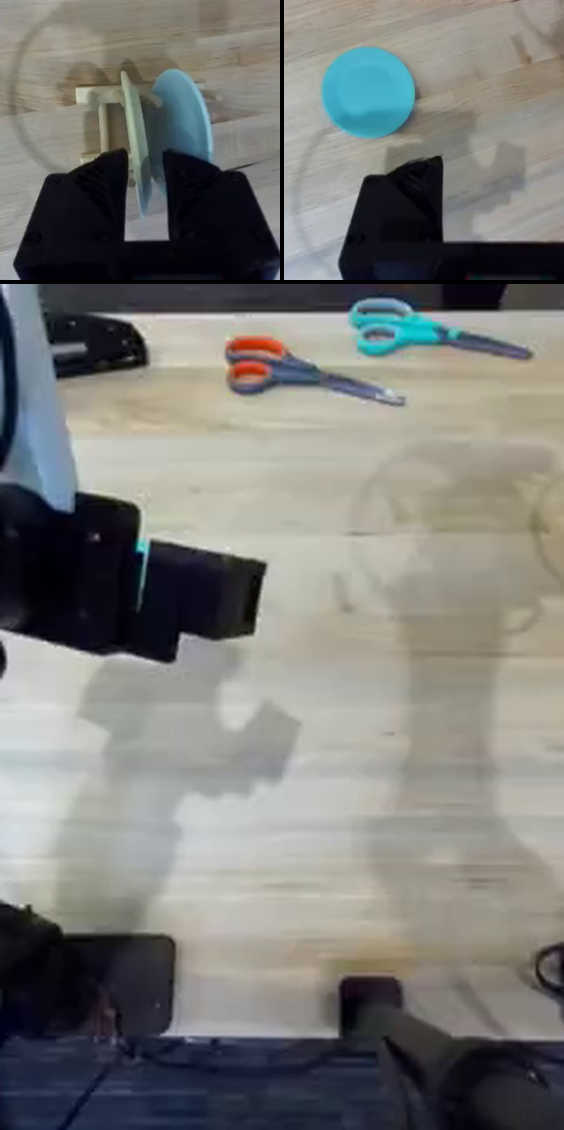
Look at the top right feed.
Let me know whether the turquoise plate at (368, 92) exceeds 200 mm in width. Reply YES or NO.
NO.
